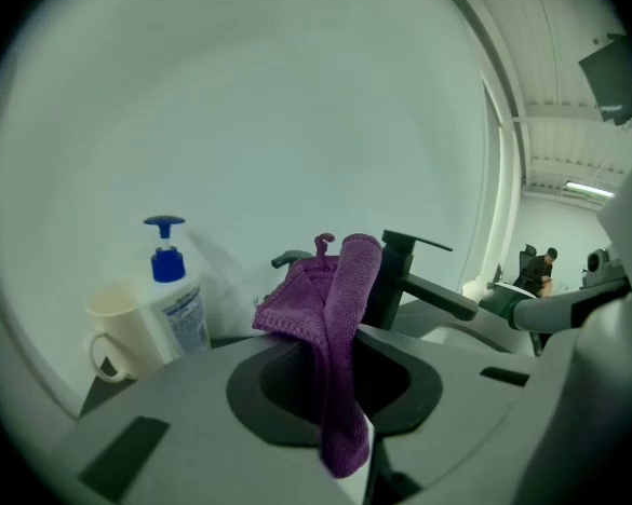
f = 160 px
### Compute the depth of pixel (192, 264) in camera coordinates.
Looks like 17.2cm.

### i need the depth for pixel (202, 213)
That's 16.1cm.

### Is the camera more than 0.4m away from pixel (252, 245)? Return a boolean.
False

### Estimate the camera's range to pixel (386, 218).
Roughly 27.8cm from the viewpoint.

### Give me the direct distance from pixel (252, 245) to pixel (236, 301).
I get 8.3cm.

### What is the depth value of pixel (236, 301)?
20.8cm or so.

